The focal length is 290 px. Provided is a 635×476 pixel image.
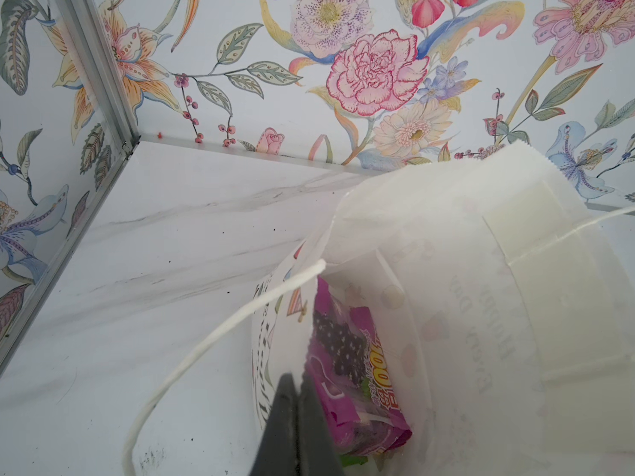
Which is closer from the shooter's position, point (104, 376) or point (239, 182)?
point (104, 376)

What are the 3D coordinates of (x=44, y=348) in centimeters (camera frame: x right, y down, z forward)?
(-31.2, 11.8, 31.0)

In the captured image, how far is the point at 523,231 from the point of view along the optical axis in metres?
0.211

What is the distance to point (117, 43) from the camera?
0.419m

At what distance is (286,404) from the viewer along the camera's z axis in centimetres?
8.0

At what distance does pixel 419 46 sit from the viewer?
43.8cm

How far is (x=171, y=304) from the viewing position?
36.3 cm

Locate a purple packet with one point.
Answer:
[352,370]

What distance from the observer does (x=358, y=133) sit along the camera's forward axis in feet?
1.786

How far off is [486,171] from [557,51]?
0.406m

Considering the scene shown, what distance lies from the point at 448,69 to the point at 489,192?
34.3cm

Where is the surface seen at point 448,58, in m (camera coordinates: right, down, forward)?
(0.200, -0.261, 0.454)

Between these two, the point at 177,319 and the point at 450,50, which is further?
the point at 450,50

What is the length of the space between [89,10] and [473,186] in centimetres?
53.4

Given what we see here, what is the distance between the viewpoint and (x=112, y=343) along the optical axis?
326 mm

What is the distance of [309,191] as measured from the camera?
50.9 centimetres

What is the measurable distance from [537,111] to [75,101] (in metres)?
0.764

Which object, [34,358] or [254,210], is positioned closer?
[34,358]
